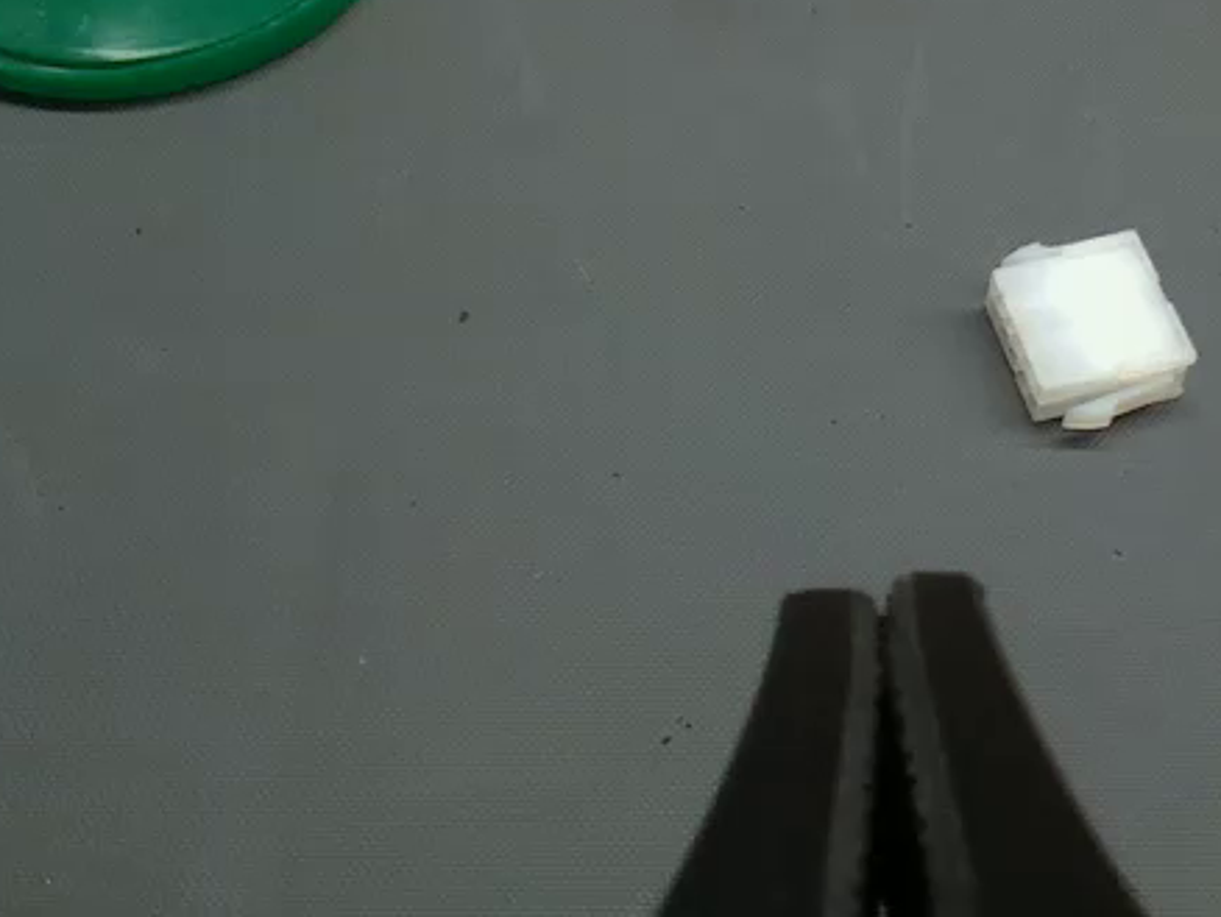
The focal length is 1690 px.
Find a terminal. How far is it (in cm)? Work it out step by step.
Position in the image: (1094, 327)
Opposite edges: (1053, 246), (1126, 415)
Size in pixels = sqrt((1126 - 1053)^2 + (415 - 246)^2) = 184 px
Real size: about 2.9 cm
Distance from the camera = focal length * real size / size in pixels = 1690 * 2.9 / 184 = 26.6 cm
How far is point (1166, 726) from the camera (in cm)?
22.6
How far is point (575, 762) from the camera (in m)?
0.218
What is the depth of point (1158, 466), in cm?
24.9
